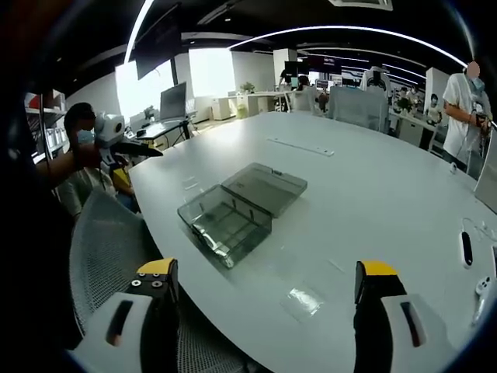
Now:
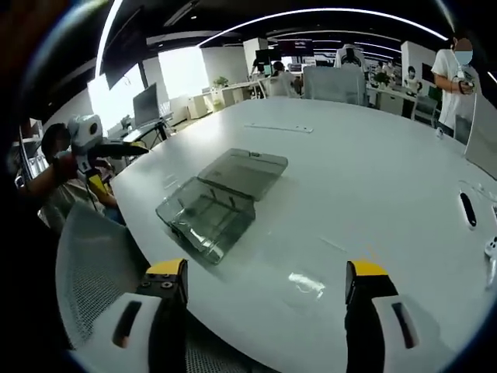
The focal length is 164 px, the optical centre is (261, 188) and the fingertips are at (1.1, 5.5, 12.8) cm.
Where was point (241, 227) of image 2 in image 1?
[257, 239]
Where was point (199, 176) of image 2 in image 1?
[223, 184]
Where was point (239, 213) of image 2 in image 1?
[258, 227]
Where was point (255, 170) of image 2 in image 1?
[276, 187]
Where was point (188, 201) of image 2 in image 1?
[208, 206]
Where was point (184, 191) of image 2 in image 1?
[206, 197]
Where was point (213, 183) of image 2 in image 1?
[236, 194]
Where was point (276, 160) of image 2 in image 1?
[296, 181]
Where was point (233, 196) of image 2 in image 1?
[253, 210]
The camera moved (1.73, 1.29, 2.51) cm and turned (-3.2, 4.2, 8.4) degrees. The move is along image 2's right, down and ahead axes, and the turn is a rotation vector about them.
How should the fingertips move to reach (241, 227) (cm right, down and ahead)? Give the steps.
Match in image 1: (257, 239)
Lens distortion: too large to triangulate
Depth by eye ≈ 24.6 cm
Right of the camera = (x − centre x) × depth / focal length = (241 − 261) × 24.6 / 164 = -3.0 cm
Down from the camera = (y − centre y) × depth / focal length = (227 − 188) × 24.6 / 164 = 5.9 cm
Offset = (right, down, depth) − fingertips = (-3.0, 5.9, 24.6) − (1.1, 5.5, 12.8) = (-4.1, 0.4, 11.8) cm
If I closed now, would that point be between the fingertips? no
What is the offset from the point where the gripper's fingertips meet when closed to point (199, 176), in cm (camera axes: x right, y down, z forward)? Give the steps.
Match in image 1: (223, 184)
Lens distortion: too large to triangulate
Depth by eye ≈ 33.9 cm
Right of the camera ≈ -13.4 cm
Down from the camera ≈ -2.8 cm
Offset = (right, down, depth) − fingertips = (-13.4, -2.8, 33.9) − (1.1, 5.5, 12.8) = (-14.5, -8.3, 21.1) cm
If I closed now, would that point be between the fingertips? no
